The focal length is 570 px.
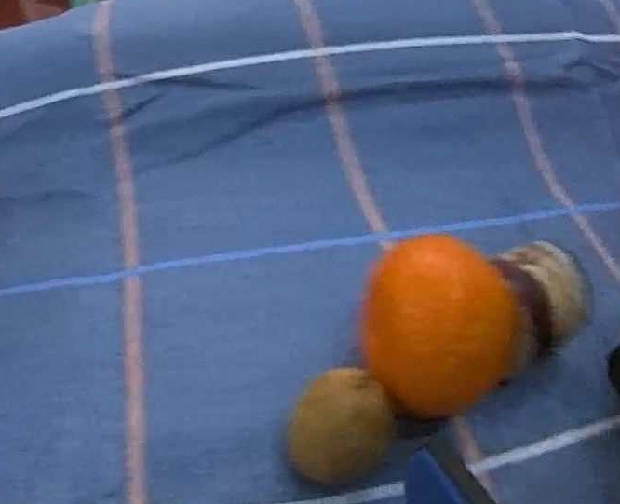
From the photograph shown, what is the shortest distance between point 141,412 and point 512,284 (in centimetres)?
10.8

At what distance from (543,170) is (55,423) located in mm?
218

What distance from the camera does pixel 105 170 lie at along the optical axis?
0.719 feet

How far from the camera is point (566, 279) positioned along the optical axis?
15.2cm

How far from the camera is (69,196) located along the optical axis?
21.4 centimetres

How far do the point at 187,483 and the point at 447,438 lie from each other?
71 mm

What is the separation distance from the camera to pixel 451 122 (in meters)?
0.241

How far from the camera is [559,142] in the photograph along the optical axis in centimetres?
24.7

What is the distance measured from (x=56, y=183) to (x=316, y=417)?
0.498ft

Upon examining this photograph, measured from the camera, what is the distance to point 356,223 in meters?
0.212

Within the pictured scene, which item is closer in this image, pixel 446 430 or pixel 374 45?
pixel 446 430

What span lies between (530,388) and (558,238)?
0.074 meters

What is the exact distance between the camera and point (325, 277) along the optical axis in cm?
19.2

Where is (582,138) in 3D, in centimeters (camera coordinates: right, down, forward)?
(13.4, -5.4, 24.9)

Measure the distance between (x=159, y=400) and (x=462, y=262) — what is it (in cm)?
9.0

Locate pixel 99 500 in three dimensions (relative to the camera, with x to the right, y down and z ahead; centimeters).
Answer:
(-5.1, 6.4, 12.8)

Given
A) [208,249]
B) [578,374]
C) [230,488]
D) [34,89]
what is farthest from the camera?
[34,89]

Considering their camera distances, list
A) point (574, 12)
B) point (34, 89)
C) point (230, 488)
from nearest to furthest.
point (230, 488) < point (34, 89) < point (574, 12)

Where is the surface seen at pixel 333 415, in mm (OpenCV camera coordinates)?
(6, 38, 129)

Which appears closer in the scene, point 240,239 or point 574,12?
point 240,239

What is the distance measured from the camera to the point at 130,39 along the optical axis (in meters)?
0.227

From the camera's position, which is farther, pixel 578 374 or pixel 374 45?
pixel 374 45

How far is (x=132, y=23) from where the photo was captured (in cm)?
23.0
